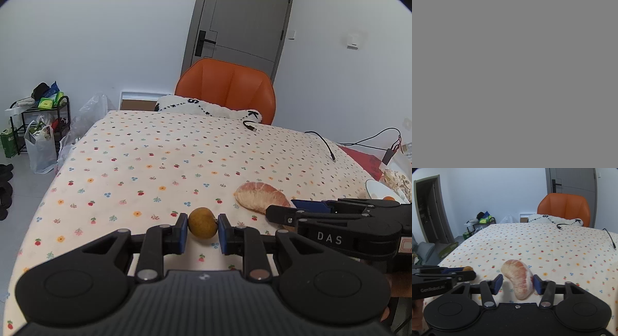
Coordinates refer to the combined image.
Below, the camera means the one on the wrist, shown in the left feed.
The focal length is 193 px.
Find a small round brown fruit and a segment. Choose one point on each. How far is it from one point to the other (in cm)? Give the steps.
Small round brown fruit: at (202, 222), depth ≈ 14.6 cm
Segment: at (260, 197), depth ≈ 21.6 cm
Offset in the image plane ≈ 6.7 cm
Depth offset = 21.6 - 14.6 = 7.0 cm
Straight-line distance = sqrt(offset in the image plane^2 + depth offset^2) = sqrt(6.7^2 + 7.0^2) = 9.7 cm
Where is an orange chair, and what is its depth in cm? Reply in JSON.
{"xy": [226, 87], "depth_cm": 88.3}
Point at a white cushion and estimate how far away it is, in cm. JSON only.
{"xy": [206, 107], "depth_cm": 81.2}
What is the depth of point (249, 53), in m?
1.467
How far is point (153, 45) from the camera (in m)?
1.280
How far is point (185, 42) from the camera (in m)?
1.327
